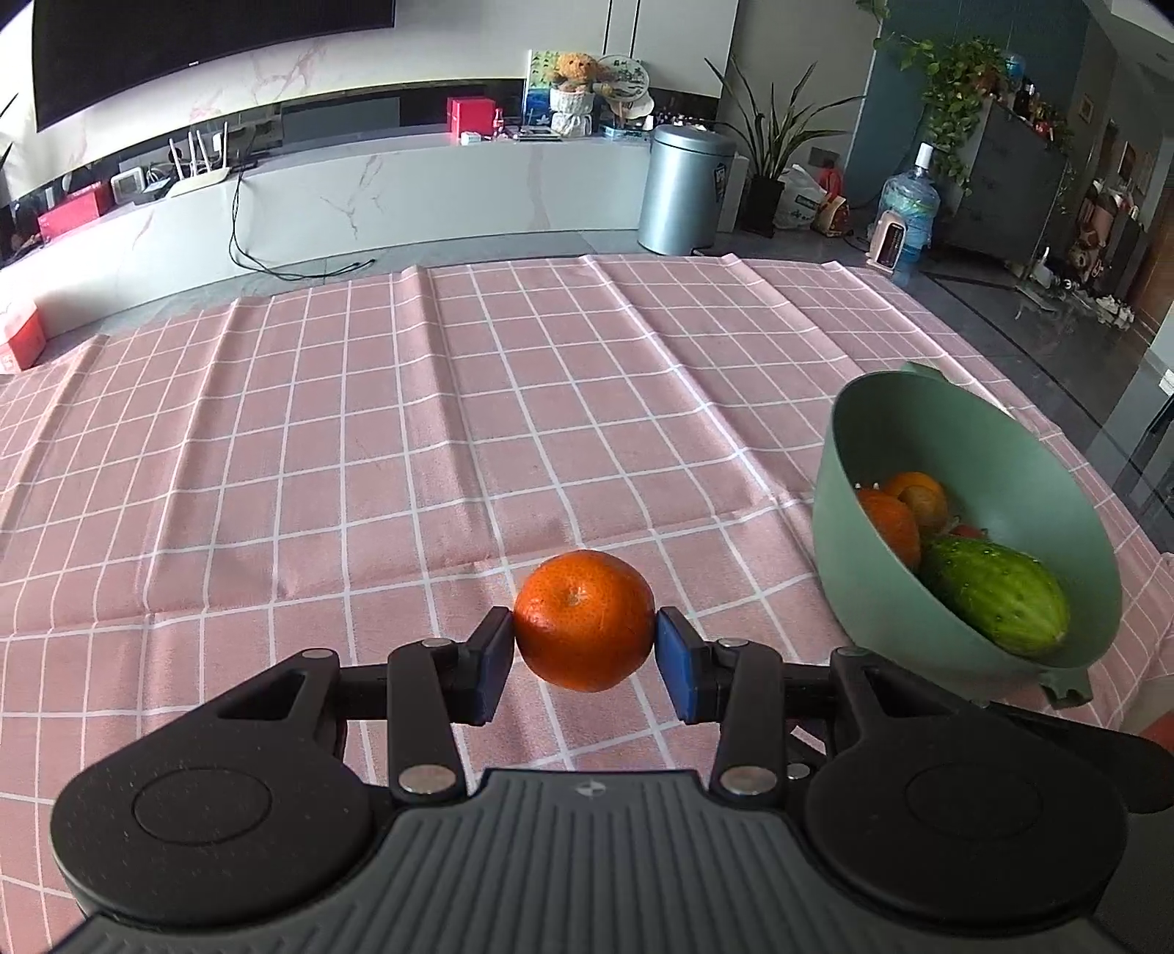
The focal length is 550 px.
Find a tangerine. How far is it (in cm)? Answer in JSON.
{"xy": [585, 610], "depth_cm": 13.8}
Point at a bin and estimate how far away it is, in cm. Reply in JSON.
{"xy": [690, 160], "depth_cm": 131.5}
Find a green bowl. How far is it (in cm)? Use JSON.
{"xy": [894, 422], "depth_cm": 28.7}
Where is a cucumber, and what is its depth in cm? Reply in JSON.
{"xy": [1000, 591], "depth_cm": 14.9}
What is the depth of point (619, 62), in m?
1.390
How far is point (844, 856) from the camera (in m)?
0.043
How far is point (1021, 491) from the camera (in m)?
0.263
